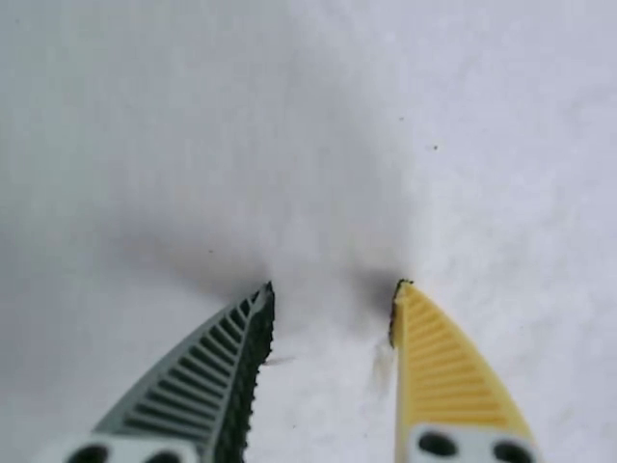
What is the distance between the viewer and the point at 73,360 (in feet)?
0.466

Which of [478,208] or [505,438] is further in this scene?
[478,208]

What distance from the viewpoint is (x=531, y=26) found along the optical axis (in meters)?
0.125

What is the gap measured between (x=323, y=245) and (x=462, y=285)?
0.047m

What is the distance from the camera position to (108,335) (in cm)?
14.1

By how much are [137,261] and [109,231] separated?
1.2 centimetres

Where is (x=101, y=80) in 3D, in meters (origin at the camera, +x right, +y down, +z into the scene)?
(-0.060, -0.044, 0.125)

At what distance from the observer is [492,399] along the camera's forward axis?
0.084 metres

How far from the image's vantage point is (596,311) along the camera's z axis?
5.64 inches

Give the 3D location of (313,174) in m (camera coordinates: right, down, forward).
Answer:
(0.001, -0.018, 0.132)

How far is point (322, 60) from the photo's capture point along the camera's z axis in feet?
0.411

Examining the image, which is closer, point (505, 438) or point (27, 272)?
point (505, 438)

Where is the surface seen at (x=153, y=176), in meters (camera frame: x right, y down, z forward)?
(-0.047, -0.017, 0.131)

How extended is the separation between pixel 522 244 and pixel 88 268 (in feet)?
0.448

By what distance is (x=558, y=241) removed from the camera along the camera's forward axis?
0.138 metres

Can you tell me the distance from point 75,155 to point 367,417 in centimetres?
12.5

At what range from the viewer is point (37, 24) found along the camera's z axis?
0.122m

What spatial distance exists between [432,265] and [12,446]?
0.510 feet

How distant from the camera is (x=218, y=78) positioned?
0.126 meters

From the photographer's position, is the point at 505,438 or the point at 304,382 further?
the point at 304,382
